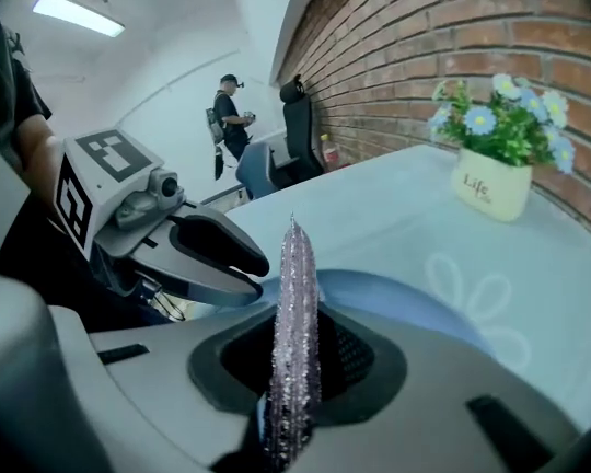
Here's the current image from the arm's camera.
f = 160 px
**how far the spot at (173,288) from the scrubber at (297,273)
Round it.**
Around 9 centimeters

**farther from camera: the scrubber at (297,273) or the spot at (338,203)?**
The spot at (338,203)

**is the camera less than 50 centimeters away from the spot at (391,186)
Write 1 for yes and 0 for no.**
1

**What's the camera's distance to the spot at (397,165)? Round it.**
Around 31 centimeters

